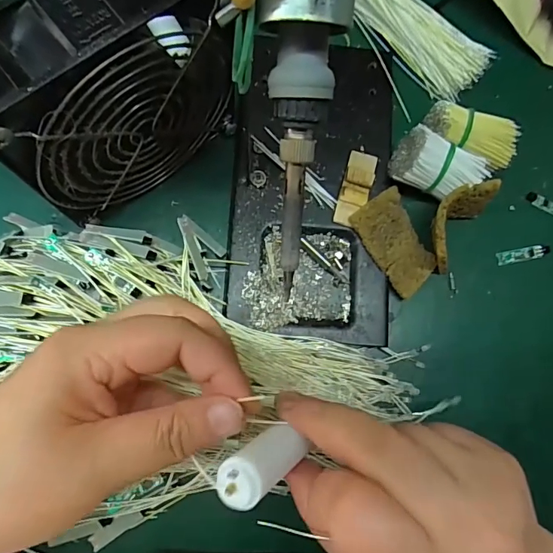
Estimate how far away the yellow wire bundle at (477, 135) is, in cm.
28.8
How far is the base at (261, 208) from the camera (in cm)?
27.8
